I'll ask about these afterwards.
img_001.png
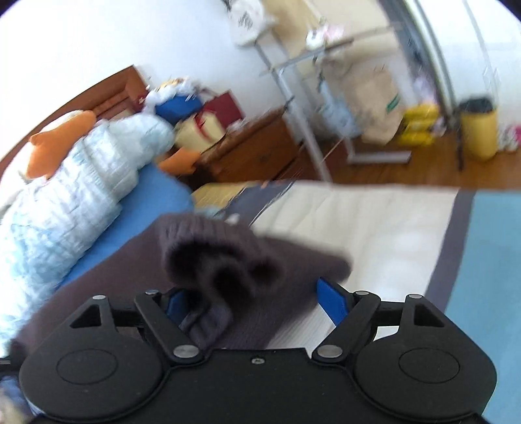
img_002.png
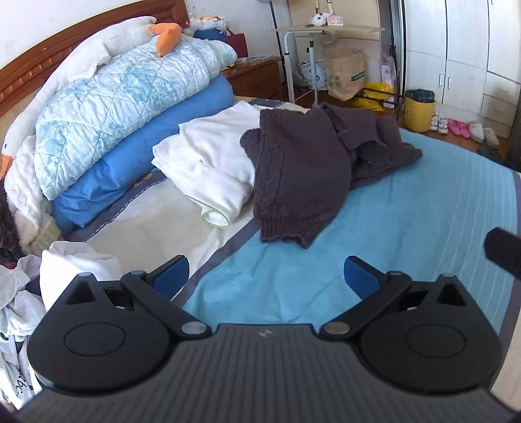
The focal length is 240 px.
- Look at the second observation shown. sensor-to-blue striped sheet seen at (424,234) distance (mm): 352
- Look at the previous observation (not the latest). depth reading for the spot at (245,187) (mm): 559
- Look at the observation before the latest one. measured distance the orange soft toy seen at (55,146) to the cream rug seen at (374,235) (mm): 506
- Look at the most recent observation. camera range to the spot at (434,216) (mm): 374
